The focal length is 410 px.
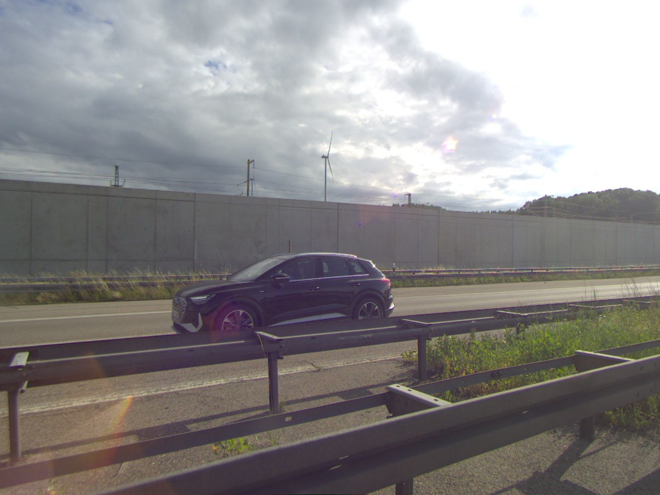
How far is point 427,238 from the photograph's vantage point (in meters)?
33.7

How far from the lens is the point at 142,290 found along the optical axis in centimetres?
1666

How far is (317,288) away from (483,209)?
33081 millimetres

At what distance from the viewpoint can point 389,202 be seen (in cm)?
3154

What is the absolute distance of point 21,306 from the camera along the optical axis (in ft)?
40.8

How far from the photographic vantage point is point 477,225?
3697 cm

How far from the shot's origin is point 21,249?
19304 millimetres

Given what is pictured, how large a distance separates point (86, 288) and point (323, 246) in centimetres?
1556

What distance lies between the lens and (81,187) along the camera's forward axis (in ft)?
67.7

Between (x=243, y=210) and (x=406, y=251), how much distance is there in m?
13.7

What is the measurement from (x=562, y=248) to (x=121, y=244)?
140 feet

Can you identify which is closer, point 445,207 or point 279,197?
point 279,197

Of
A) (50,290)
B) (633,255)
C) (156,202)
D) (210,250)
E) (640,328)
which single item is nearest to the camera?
(640,328)

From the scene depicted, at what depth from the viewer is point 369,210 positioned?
30596 mm

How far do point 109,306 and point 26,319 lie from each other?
8.92 ft

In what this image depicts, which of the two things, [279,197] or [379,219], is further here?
[379,219]

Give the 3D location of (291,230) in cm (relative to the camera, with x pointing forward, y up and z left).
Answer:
(2704, 110, 260)

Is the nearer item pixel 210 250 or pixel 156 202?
pixel 156 202

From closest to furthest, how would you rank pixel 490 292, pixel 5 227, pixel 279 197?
1. pixel 490 292
2. pixel 5 227
3. pixel 279 197

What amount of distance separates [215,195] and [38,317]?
15.5 m

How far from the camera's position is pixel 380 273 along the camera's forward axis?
29.0ft

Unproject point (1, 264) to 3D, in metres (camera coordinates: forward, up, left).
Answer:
(18.91, -0.76, 15.61)

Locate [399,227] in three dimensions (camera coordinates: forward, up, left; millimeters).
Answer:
(32131, 1476, -5470)
